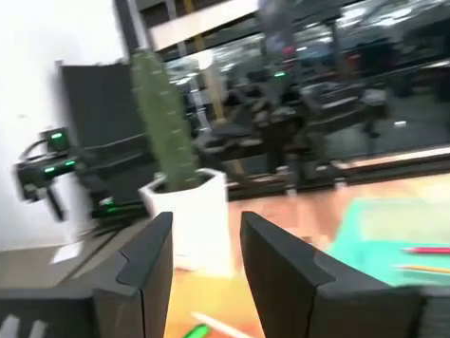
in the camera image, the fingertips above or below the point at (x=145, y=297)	Above.
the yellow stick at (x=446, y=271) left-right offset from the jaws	30 cm to the right.
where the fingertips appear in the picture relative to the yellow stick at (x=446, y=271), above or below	Above.
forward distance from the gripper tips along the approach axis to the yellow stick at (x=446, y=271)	20 cm.
